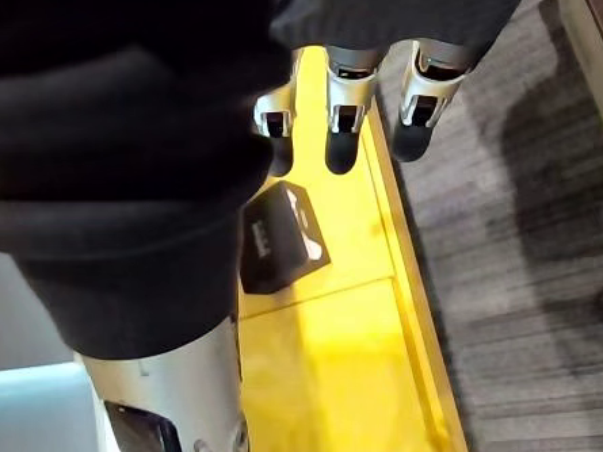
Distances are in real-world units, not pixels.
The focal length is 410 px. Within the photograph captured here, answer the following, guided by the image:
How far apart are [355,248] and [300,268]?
68 mm

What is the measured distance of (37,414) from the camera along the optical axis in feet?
2.493

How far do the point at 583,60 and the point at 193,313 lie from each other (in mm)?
646

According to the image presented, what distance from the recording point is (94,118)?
44 millimetres

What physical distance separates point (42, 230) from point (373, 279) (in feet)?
1.385

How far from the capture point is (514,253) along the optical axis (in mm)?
581

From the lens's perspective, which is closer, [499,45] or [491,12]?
[491,12]

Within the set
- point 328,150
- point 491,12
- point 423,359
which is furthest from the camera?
point 423,359

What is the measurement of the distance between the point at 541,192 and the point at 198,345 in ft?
2.027

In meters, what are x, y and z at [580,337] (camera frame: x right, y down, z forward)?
(0.347, 0.140, 0.523)

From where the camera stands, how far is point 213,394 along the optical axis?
2.63 inches

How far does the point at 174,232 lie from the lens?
0.170ft

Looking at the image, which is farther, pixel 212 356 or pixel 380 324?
pixel 380 324

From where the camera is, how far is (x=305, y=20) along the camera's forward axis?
70mm

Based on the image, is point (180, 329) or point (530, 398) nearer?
point (180, 329)

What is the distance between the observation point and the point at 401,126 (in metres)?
0.170

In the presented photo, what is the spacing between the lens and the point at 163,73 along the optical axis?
46 mm

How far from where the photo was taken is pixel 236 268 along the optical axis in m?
0.066

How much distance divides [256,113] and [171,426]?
0.385 feet

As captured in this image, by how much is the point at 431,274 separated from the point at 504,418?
8.61 inches

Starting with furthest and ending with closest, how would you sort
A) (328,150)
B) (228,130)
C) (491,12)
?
(328,150)
(491,12)
(228,130)

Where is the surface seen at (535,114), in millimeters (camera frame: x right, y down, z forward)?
(319, -151, 599)

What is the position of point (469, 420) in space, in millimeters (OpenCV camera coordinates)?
(235, 273, 571)
